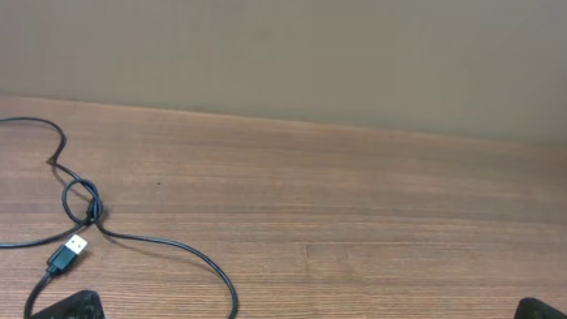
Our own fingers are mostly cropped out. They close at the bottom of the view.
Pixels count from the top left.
how far forward must the claw go to be level with the knot at (97, 206)
(in centimetres) No need to be exact. Answer in JSON.
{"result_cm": 26}
Need to know: does aligning with the small connector at (65, 255) require a leftward move of the jaws? Answer in JSON.
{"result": true}
Lateral offset, tool tip to the knot at (97, 206), in centimetres? No need to be exact. Answer in JSON. Positive means right.
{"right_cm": -20}
gripper pushed 30 centimeters where it points... still short of the small connector at (65, 255)? Answer in JSON.
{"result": false}
